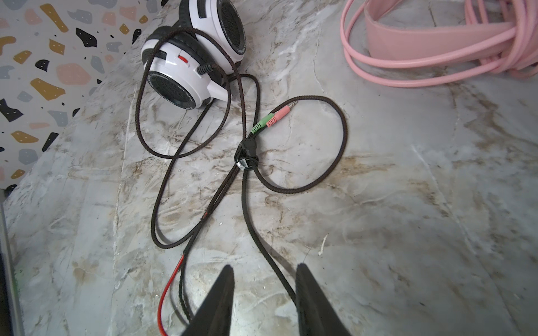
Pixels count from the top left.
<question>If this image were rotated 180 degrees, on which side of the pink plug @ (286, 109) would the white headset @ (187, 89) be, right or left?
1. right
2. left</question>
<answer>1</answer>
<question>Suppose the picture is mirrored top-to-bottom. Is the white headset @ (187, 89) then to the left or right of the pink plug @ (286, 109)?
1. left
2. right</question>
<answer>1</answer>
